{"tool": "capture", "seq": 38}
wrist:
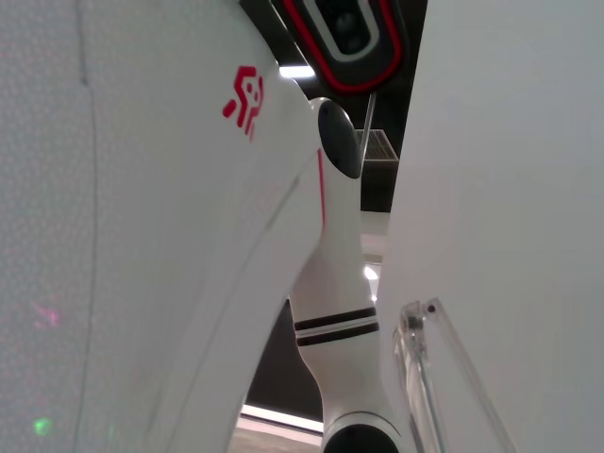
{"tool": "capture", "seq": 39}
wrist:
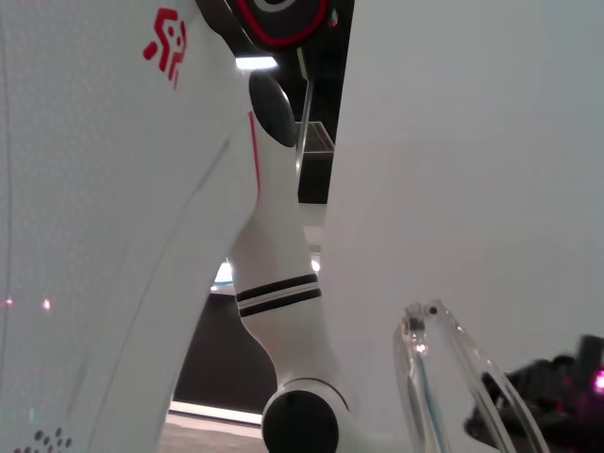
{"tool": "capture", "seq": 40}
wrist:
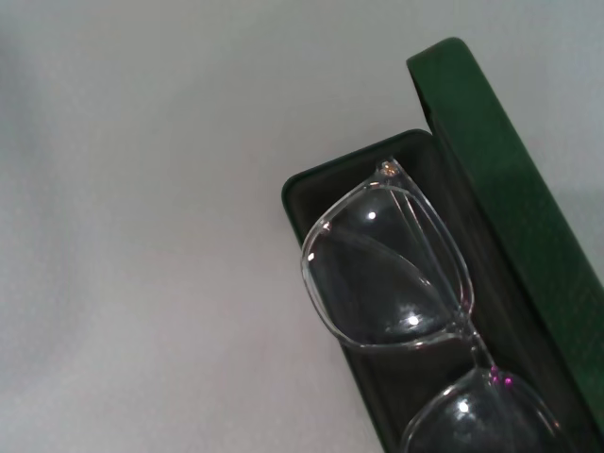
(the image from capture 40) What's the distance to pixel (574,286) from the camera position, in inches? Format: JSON {"answer_in": 5.3}
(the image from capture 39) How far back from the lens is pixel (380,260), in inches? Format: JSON {"answer_in": 27.7}
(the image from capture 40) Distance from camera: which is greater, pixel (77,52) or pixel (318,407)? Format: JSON {"answer": "pixel (77,52)"}
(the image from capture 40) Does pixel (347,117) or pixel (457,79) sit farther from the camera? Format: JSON {"answer": "pixel (347,117)"}
